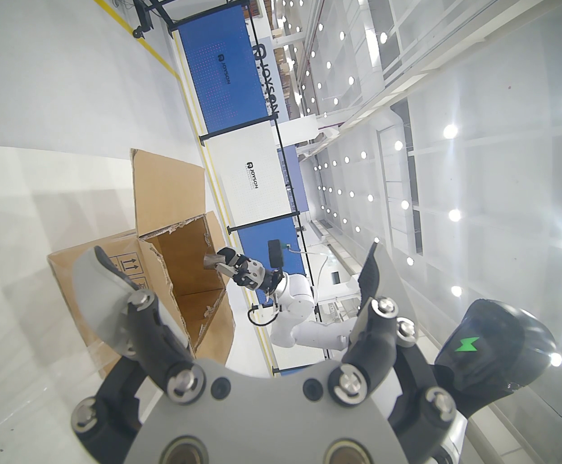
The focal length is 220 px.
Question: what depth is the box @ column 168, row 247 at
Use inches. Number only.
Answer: 23

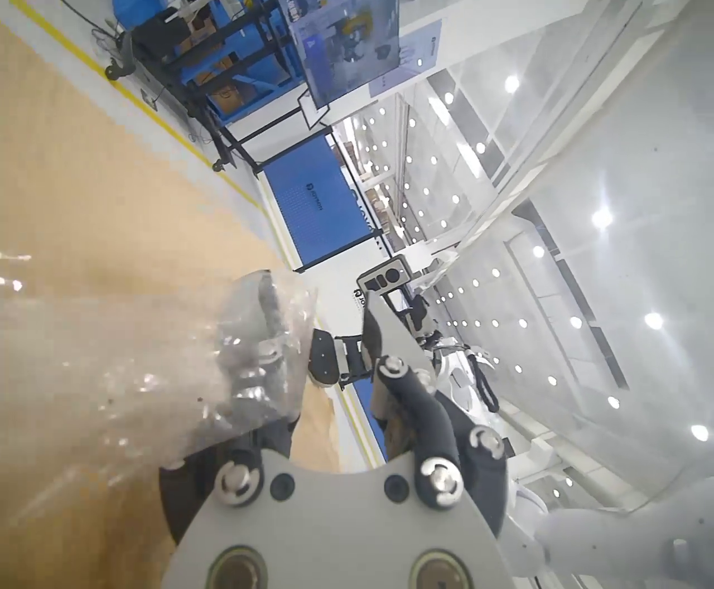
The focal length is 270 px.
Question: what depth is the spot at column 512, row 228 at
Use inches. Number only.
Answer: 206

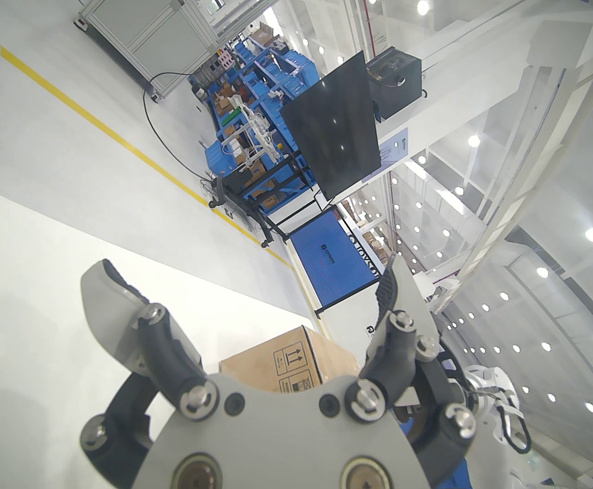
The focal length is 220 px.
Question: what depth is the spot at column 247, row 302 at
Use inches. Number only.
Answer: 22

